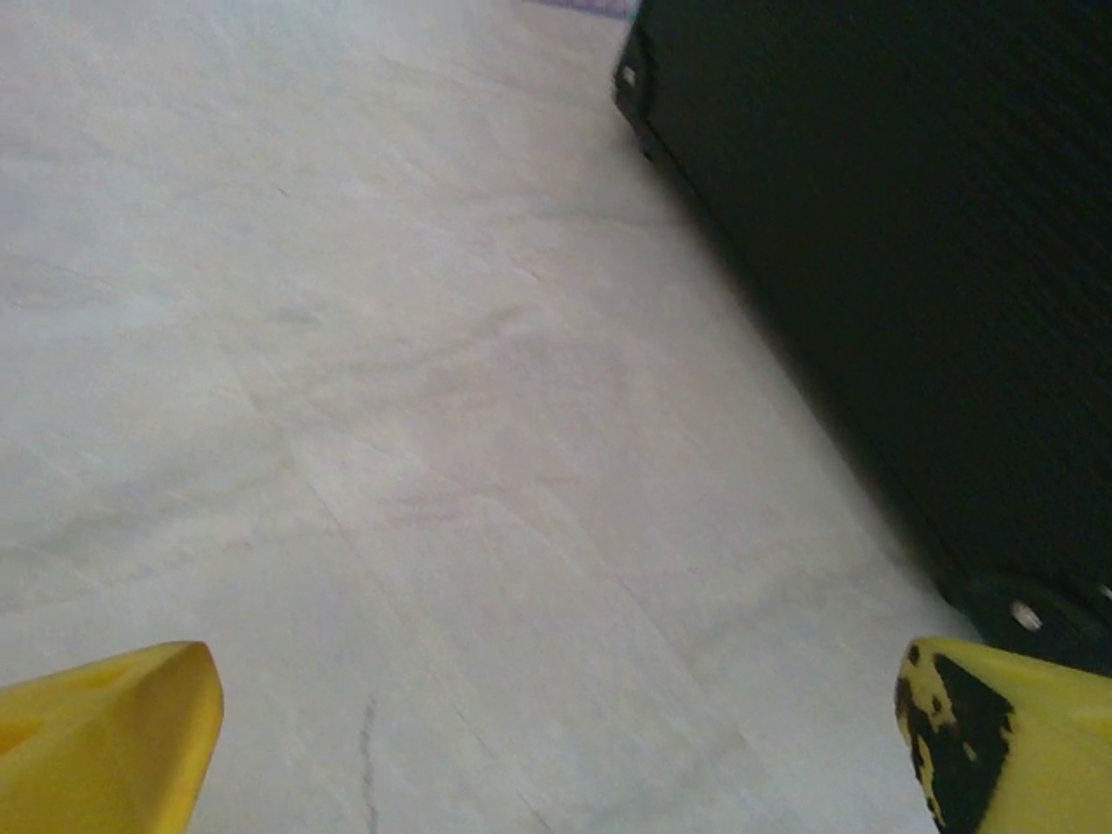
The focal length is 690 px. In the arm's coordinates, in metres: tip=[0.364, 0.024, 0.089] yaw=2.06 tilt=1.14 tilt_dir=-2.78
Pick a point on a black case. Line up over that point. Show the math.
Black case: pixel (902, 261)
Spot straight below the gripper: (466, 783)
Offset right in the image ≈ 0.109 m
Offset up in the image ≈ 0.132 m
Image right, in the arm's axes = (cos(yaw), sin(yaw)) = (cos(2.06), sin(2.06)) = (-0.470, 0.883)
Image up, in the arm's axes = (-sin(yaw), cos(yaw)) = (-0.883, -0.470)
Move = offset right × image right + offset up × image up = 0.109 × (-0.470, 0.883) + 0.132 × (-0.883, -0.470) = (-0.168, 0.034) m
Goal = tip + move = (0.364, 0.024) + (-0.168, 0.034) = (0.196, 0.058) m
Distance to move = √((-0.168)² + 0.034²) = 0.171 m
Lined up before the move (within 0.02 m)? 0.171 ≥ 0.02, so no
